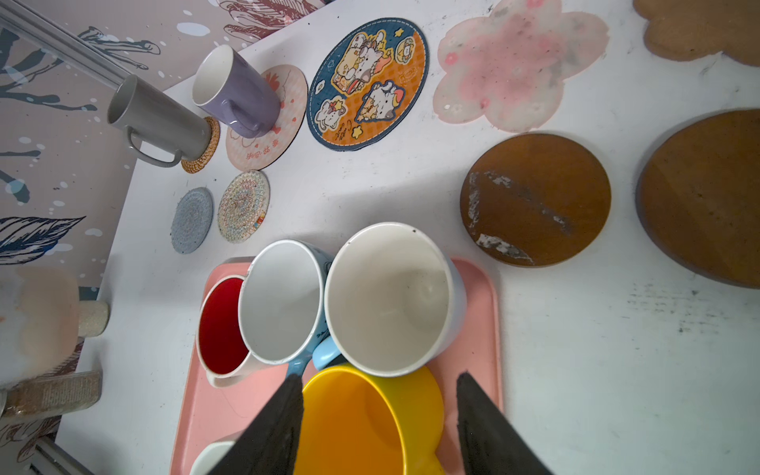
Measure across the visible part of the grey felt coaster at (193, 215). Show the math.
True size ~ 10.9 cm
Opposite edges: (183, 253), (201, 187)
Size in pixels = sqrt((201 - 183)**2 + (253 - 187)**2) = 68 px
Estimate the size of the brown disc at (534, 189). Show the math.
True size ~ 10.8 cm
Opposite edges: (532, 133), (538, 266)
Size in pixels = sqrt((538 - 532)**2 + (266 - 133)**2) = 133 px
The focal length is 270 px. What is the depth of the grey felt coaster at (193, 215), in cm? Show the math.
Depth = focal length * true size / size in pixels = 270 * 10.9 / 68 = 43.3 cm
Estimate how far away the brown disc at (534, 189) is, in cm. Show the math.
Depth = focal length * true size / size in pixels = 270 * 10.8 / 133 = 21.9 cm
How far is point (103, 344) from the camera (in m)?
0.494
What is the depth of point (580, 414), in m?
0.187
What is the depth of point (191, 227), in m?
0.445
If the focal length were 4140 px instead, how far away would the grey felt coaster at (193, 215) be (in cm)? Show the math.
Depth = focal length * true size / size in pixels = 4140 * 10.9 / 68 = 663.6 cm
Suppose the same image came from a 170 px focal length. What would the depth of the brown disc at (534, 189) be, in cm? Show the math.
Depth = focal length * true size / size in pixels = 170 * 10.8 / 133 = 13.8 cm
